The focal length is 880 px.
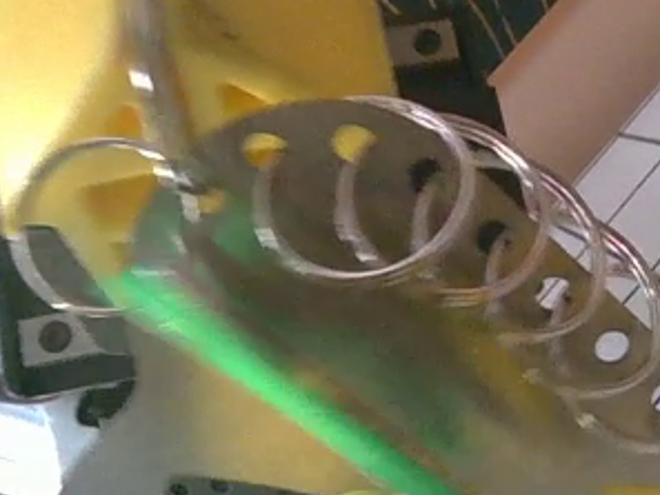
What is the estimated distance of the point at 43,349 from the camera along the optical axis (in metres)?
0.171

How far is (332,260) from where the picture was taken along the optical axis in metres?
0.094

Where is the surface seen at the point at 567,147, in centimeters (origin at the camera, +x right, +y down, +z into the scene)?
(22.3, -9.4, 80.1)

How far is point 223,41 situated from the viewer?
0.305 feet

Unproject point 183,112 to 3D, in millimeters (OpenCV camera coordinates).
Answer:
(-15, -14, 95)

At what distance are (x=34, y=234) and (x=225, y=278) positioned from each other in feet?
0.107

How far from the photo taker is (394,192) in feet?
0.314

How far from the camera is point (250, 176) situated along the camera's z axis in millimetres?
94

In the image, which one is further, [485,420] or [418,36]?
[418,36]

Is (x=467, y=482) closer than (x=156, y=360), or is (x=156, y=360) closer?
(x=467, y=482)

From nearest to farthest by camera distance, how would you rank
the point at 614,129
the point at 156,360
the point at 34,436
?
the point at 156,360 < the point at 34,436 < the point at 614,129

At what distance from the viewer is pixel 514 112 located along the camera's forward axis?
797 mm

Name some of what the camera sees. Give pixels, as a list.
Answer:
- keyring [645, 345]

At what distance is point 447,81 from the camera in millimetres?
178

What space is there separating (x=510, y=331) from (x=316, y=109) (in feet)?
0.105

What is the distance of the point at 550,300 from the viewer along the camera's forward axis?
3.76 inches

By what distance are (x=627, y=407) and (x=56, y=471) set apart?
0.228m
